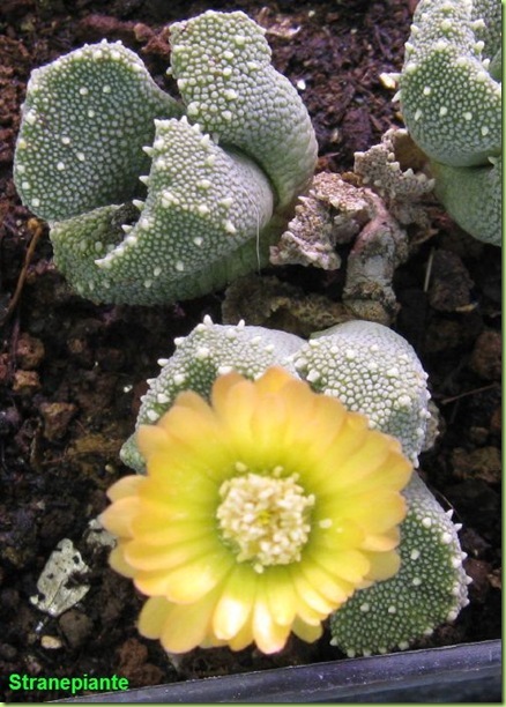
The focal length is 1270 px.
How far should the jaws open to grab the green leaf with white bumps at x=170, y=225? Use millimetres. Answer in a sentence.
From the image, the width of the green leaf with white bumps at x=170, y=225 is estimated at 15 millimetres.
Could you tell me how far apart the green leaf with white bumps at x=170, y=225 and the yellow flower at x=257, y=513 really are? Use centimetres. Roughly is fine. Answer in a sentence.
The Euclidean distance from the green leaf with white bumps at x=170, y=225 to the yellow flower at x=257, y=513 measures 3 centimetres.
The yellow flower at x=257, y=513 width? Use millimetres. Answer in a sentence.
Width-wise, the yellow flower at x=257, y=513 comes in at 25 millimetres.
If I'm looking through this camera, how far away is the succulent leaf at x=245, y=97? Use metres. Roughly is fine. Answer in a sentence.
The camera is separated from the succulent leaf at x=245, y=97 by 0.13 metres.
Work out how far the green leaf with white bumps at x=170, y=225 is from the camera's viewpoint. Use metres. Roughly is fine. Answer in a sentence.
The green leaf with white bumps at x=170, y=225 appears at a camera distance of 0.13 metres.
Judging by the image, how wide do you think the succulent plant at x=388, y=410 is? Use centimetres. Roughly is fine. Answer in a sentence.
The estimated width of the succulent plant at x=388, y=410 is 4 centimetres.
